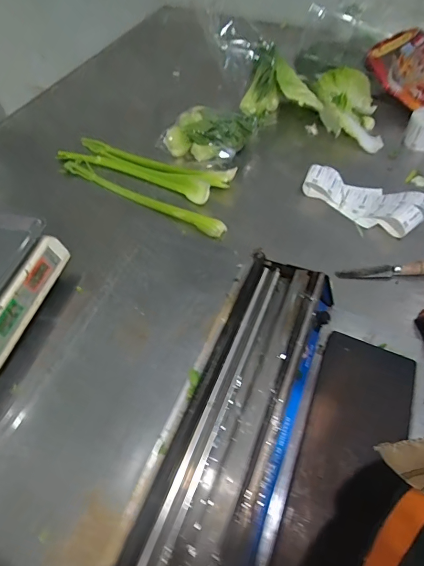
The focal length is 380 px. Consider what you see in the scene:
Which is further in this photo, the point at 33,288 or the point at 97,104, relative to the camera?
the point at 97,104

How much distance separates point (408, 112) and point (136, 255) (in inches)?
37.74

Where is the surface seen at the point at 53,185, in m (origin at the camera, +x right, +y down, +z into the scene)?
(-0.350, -0.211, 0.906)

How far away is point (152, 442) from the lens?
1.222 ft

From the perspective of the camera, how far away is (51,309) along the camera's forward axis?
0.72 meters

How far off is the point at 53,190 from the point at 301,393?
71.6cm

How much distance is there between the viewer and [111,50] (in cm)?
119.8

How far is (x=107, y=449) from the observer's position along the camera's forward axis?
368mm

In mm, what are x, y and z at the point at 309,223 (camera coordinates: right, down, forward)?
(206, -121, 799)

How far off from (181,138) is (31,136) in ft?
1.31

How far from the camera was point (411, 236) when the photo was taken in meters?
0.78

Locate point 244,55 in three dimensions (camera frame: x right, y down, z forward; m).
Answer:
(0.087, -0.574, 1.038)

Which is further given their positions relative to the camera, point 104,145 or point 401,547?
point 104,145

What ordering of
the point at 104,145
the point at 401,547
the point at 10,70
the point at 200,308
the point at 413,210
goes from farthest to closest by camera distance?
the point at 10,70 → the point at 104,145 → the point at 413,210 → the point at 200,308 → the point at 401,547

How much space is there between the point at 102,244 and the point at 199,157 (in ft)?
1.11

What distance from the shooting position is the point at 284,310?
1.544 ft

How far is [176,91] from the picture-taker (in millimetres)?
1306

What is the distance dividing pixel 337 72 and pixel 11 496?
1.21 metres

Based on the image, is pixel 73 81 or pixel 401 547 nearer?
pixel 401 547

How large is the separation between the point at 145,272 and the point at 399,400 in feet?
1.22

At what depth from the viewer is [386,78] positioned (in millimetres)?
1103

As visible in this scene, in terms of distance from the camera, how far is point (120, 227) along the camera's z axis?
0.84m

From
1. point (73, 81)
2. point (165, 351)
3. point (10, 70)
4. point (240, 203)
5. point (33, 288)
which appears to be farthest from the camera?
point (10, 70)
